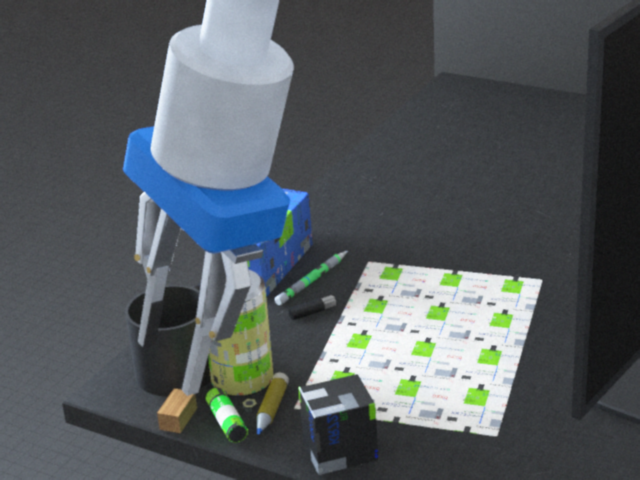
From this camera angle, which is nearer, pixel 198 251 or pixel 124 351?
pixel 124 351

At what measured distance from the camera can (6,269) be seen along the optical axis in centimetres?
320.1

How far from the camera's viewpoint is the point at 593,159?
3.269 feet

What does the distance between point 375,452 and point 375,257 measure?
0.39 m

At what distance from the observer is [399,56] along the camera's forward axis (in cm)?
421.6

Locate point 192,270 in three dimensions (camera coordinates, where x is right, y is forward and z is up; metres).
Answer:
(-0.302, 3.146, -0.072)

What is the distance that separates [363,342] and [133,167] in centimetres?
68.3

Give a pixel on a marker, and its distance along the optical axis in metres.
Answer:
(271, 401), 1.351 metres

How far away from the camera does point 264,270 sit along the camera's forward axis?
60.47 inches

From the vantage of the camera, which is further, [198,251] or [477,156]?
[198,251]

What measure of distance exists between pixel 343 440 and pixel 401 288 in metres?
0.33

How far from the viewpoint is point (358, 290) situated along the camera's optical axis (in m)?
1.55

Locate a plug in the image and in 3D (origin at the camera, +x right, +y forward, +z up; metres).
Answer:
(311, 307), at (-0.010, 1.509, -0.077)

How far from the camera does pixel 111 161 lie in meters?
3.68

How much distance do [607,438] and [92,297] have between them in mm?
1948

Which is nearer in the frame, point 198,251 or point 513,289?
point 513,289

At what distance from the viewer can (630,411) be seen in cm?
131.3

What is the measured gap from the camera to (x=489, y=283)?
1.55m

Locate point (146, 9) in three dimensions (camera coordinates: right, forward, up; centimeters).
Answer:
(-61.8, 473.2, 82.2)
